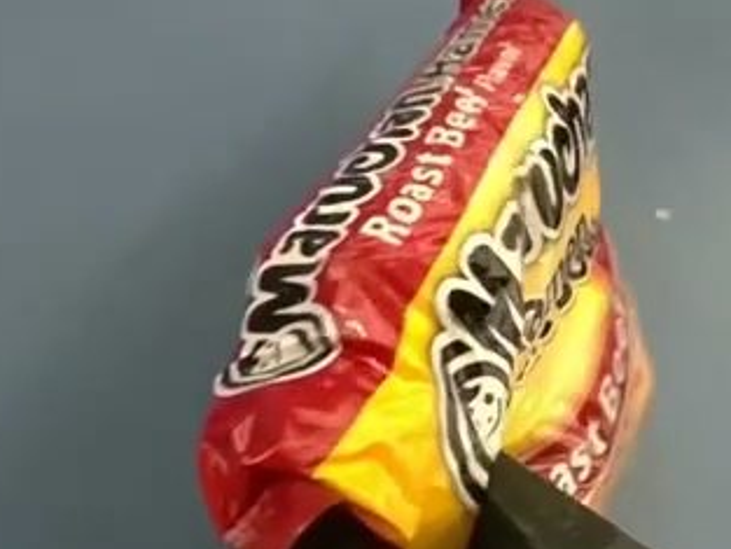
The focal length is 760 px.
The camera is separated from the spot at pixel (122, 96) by 0.157 m.
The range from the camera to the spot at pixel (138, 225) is 0.151 m.
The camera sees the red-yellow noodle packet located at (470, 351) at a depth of 0.089 m.
